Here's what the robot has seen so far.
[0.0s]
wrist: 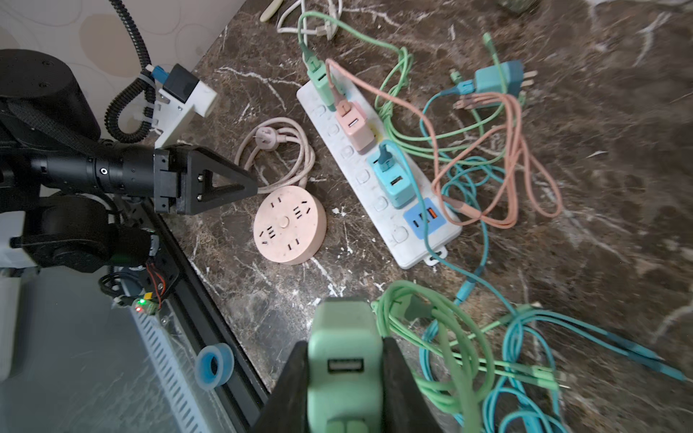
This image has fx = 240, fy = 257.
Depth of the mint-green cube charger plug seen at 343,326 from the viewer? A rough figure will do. 9 centimeters
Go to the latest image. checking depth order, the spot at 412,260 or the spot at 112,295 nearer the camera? The spot at 412,260
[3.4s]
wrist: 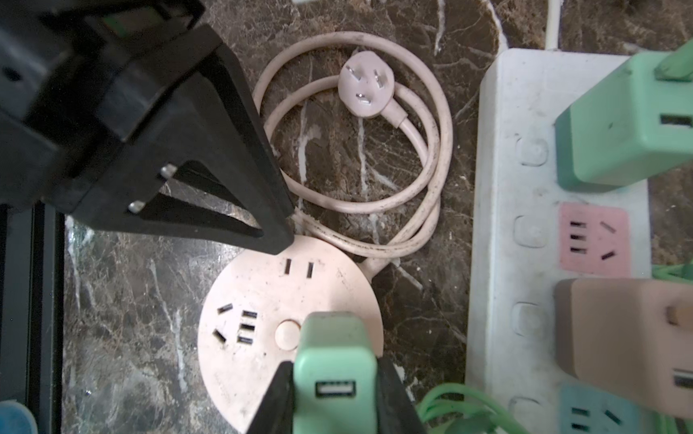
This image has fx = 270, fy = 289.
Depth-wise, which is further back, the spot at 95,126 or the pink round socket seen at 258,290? The pink round socket seen at 258,290
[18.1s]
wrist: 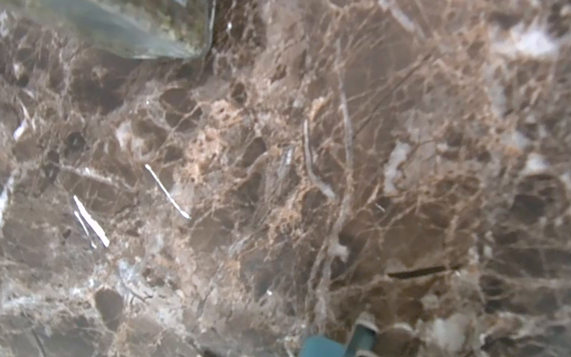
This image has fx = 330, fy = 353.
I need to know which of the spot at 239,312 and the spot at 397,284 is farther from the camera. The spot at 239,312
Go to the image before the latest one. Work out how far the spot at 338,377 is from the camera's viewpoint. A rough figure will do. 8 centimeters
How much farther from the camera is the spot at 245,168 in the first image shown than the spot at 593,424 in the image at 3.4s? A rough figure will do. 27 centimeters
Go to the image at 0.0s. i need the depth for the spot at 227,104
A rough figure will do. 48 centimeters
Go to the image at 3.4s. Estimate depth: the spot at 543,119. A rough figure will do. 16 centimeters
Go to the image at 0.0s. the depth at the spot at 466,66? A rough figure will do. 33 centimeters
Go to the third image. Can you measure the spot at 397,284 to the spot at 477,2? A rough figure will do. 8 centimeters
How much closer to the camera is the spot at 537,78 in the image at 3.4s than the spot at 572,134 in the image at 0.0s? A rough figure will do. 11 centimeters
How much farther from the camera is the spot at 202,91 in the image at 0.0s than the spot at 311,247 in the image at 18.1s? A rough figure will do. 16 centimeters
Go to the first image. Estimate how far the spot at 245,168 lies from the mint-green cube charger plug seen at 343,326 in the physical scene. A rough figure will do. 37 centimeters
